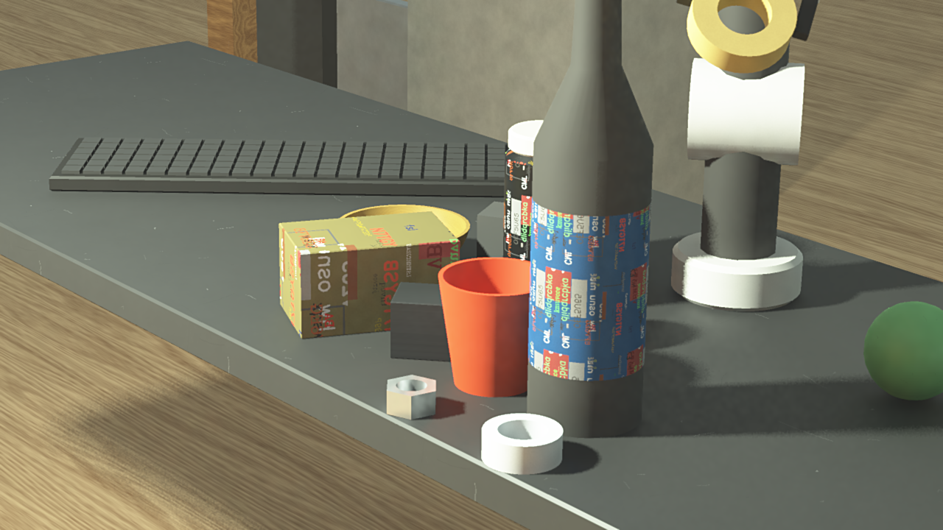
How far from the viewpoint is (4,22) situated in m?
5.742

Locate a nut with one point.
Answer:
(411, 397)

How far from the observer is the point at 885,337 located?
133.3cm

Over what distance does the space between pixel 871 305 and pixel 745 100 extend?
0.634 ft

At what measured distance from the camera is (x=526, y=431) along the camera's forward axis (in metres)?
1.275

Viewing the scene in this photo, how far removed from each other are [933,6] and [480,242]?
15.776 ft

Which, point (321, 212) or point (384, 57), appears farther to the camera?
point (384, 57)

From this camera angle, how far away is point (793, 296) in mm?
1533

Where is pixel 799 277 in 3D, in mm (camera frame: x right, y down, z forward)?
(251, 9, 1538)

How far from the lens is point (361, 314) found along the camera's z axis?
1.459 m

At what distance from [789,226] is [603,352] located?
2826 mm

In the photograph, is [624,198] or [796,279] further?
[796,279]

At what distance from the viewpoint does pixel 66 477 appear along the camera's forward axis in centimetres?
288.7

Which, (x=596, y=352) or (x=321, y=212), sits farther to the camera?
(x=321, y=212)

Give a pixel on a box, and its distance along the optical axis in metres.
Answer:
(357, 269), 1.447 metres

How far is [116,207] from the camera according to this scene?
68.70 inches

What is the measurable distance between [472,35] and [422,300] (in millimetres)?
2407

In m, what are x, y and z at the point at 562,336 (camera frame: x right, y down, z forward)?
(0.058, 0.045, 1.275)

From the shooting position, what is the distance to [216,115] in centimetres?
204.2
